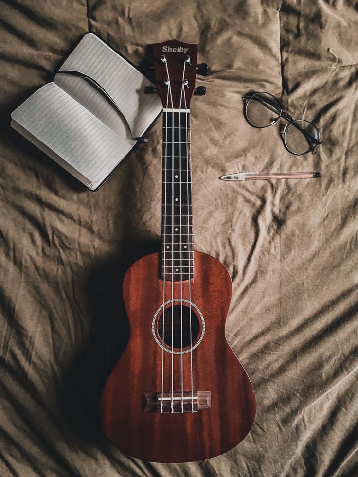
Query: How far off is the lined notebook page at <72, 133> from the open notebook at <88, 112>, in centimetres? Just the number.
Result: 4.4
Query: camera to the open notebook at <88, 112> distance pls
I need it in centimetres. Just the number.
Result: 78.2
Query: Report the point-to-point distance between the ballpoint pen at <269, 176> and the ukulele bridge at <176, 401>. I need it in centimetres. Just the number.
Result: 34.0
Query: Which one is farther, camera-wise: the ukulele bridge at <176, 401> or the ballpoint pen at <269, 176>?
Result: ballpoint pen
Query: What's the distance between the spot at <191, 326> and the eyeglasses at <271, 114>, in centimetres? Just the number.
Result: 33.6
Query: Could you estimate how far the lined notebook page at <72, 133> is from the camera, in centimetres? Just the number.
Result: 76.2
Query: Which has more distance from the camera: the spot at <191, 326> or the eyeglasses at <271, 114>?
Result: eyeglasses at <271, 114>
